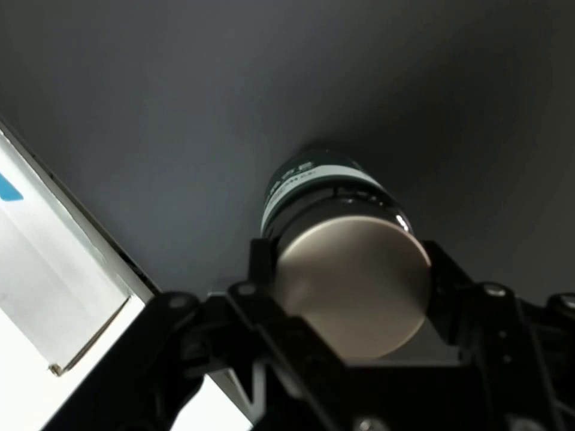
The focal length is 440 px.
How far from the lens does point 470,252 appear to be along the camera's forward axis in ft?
1.02

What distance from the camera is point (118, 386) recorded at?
8.5cm

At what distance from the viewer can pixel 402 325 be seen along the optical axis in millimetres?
152

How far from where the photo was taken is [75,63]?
0.29 metres

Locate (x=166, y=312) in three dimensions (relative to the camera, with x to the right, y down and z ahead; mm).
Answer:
(-30, 24, 109)

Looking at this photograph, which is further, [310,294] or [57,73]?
[57,73]

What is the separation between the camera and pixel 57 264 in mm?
294

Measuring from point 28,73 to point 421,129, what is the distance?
26.8 cm

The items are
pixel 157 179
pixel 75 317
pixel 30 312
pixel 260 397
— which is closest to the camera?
pixel 260 397

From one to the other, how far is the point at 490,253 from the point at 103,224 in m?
0.28

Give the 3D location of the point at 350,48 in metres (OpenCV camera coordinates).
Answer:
(0.040, -0.106, 0.282)

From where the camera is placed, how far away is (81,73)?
0.29m

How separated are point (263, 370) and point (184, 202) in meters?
0.23

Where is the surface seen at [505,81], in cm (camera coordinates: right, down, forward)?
(13.7, -8.4, 28.4)

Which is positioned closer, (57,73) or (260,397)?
(260,397)

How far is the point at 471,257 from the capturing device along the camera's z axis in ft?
1.02

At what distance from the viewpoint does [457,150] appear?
0.29 m

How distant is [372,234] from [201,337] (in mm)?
64

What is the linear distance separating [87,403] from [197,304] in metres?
0.04

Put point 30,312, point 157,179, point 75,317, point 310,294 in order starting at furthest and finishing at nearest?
point 157,179 → point 75,317 → point 30,312 → point 310,294

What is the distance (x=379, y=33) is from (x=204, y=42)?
0.11 metres

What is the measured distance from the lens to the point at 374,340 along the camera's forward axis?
15.3 centimetres

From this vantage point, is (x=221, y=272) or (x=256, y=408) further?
(x=221, y=272)
